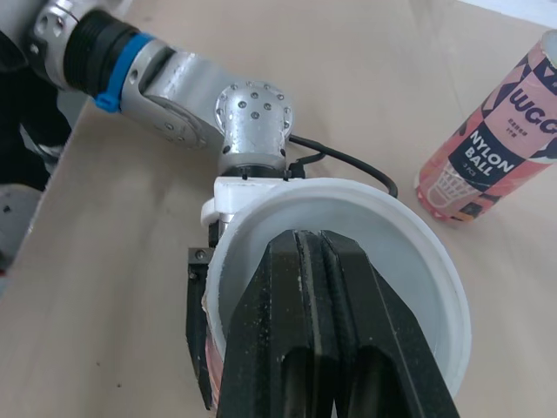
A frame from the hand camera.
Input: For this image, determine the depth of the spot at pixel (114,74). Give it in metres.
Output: 0.213 m
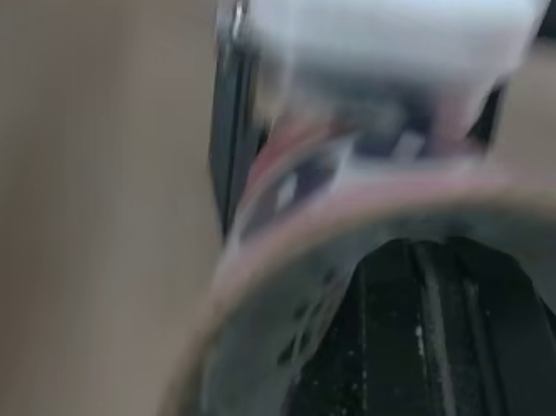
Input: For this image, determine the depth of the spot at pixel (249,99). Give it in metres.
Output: 0.172 m
